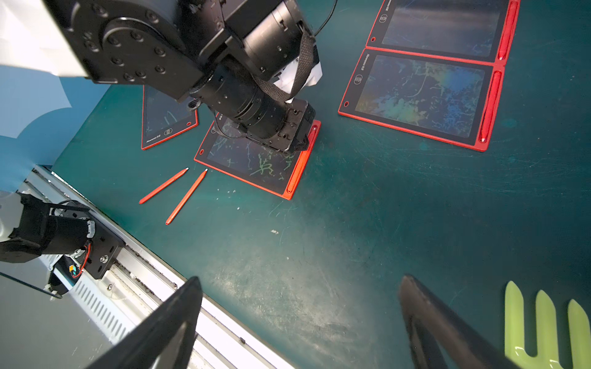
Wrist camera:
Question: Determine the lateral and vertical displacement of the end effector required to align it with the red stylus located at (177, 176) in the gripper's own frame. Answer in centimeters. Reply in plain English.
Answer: In the gripper frame, pointing the fingers straight at the red stylus located at (177, 176) calls for a shift of 24.5 centimeters to the left and 10.0 centimeters down.

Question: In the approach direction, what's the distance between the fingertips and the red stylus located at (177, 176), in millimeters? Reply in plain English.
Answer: The remaining forward travel before the fingers are even with the red stylus located at (177, 176) is 307 millimeters.

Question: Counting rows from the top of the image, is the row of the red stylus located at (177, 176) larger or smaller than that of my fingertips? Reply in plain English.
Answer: The row number is smaller for the red stylus located at (177, 176).

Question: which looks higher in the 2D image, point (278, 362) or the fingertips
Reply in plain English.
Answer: In the 2D image, the fingertips appear higher than point (278, 362).

